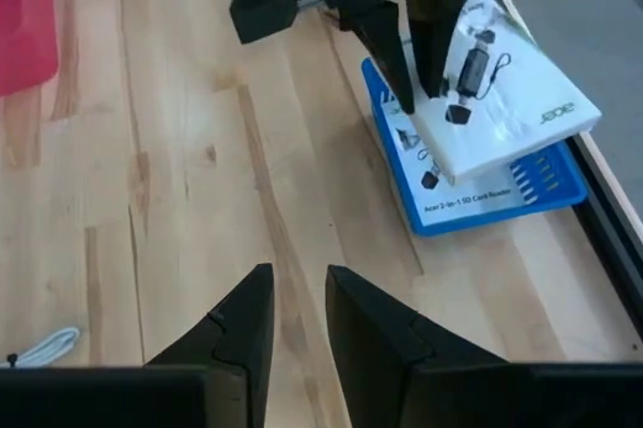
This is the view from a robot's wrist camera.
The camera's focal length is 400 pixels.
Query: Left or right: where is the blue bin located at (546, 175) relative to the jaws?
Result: right
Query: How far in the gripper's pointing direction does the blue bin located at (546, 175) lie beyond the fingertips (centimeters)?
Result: 18.4
